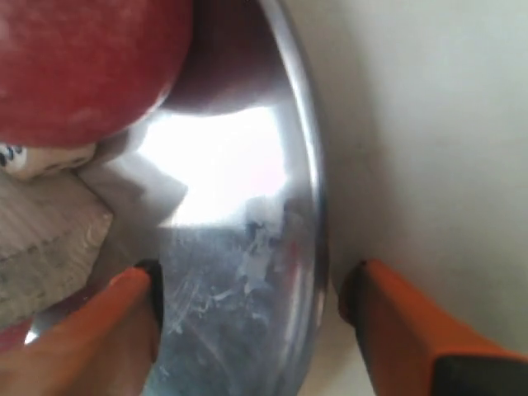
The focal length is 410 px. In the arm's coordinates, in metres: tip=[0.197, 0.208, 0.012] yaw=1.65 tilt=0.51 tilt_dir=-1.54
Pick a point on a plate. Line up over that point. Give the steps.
Plate: pixel (223, 322)
Going straight down, the gripper lands at: (286, 262)
Error right in the picture ≈ -0.025 m
Error up in the picture ≈ -0.034 m
Picture right, in the arm's axes = (cos(yaw), sin(yaw)) = (cos(1.65), sin(1.65)) = (-0.079, 0.997)
Picture up, in the arm's axes = (-sin(yaw), cos(yaw)) = (-0.997, -0.079)
Move = error right × picture right + error up × picture up = -0.025 × (-0.079, 0.997) + (-0.034) × (-0.997, -0.079) = (0.036, -0.022) m
New position = tip + move = (0.197, 0.208) + (0.036, -0.022) = (0.233, 0.186) m
Distance to move = √(0.036² + (-0.022)²) = 0.042 m
Lined up before the move (within 0.02 m)? 0.042 ≥ 0.02, so no
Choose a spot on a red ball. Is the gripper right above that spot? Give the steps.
Red ball: pixel (83, 58)
Going straight down, the gripper lands at: (286, 262)
Error right in the picture ≈ -0.034 m
Error up in the picture ≈ 0.064 m
Picture right, in the arm's axes = (cos(yaw), sin(yaw)) = (cos(1.65), sin(1.65)) = (-0.079, 0.997)
Picture up, in the arm's axes = (-sin(yaw), cos(yaw)) = (-0.997, -0.079)
Move = error right × picture right + error up × picture up = -0.034 × (-0.079, 0.997) + 0.064 × (-0.997, -0.079) = (-0.061, -0.039) m
New position = tip + move = (0.197, 0.208) + (-0.061, -0.039) = (0.136, 0.169) m
Distance to move = √((-0.061)² + (-0.039)²) = 0.072 m
Lined up (within 0.02 m)? 0.072 ≥ 0.02, so no
